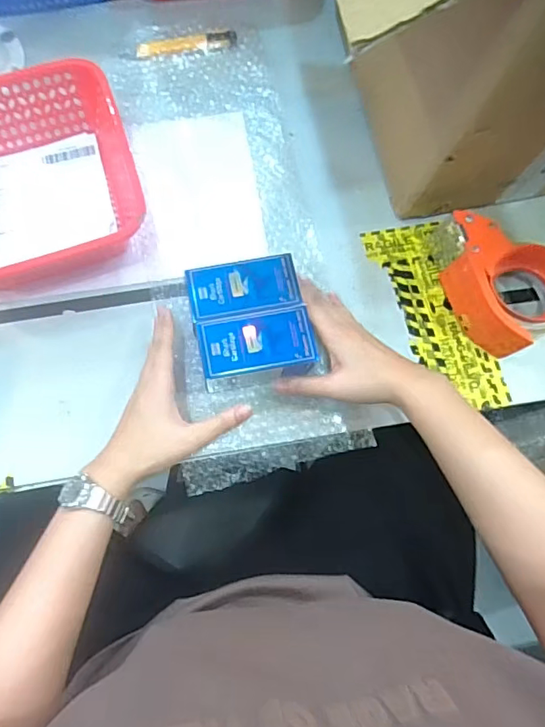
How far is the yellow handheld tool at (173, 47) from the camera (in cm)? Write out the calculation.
Edge pixels: (123, 55), (237, 38)
Actual span across the view: about 14.3 cm
Span in the image = sqrt((237 - 123)^2 + (55 - 38)^2) = 115 px
Focal length: about 490 px
Distance from the camera = focal length * actual span / span in the image = 490 * 14.3 / 115 = 60.9 cm
